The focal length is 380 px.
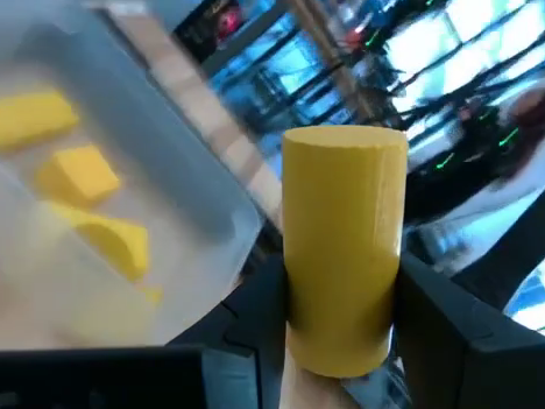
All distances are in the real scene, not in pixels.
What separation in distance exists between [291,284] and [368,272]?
2.0 cm

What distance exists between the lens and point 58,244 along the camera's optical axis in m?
0.182

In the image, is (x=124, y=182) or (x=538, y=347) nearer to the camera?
(x=538, y=347)

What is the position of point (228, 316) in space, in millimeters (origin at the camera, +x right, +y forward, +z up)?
(-8, 70, -21)

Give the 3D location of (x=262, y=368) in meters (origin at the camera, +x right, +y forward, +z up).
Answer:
(-0.002, 0.073, -0.032)

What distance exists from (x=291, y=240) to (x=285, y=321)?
2.2cm

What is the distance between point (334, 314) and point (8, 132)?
19.5cm

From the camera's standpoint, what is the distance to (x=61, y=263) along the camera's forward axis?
7.40 inches

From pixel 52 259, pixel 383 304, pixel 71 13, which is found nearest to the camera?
pixel 383 304

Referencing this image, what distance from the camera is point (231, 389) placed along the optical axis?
54mm

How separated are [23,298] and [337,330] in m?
0.154

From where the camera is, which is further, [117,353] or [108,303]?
[108,303]

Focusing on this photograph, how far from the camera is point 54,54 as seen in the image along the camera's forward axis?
0.784 feet

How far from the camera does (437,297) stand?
0.242 feet

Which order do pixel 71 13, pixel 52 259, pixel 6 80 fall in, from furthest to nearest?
pixel 71 13
pixel 6 80
pixel 52 259

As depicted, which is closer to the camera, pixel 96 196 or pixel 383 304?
pixel 383 304

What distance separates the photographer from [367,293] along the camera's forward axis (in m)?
0.085

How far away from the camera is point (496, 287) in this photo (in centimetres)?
29.5

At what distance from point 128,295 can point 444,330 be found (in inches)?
6.54

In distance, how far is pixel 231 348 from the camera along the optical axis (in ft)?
0.192

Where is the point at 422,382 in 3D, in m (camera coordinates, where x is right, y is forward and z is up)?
(0.031, 0.076, -0.037)

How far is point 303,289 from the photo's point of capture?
0.090 meters

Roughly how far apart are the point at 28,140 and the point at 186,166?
0.094 m
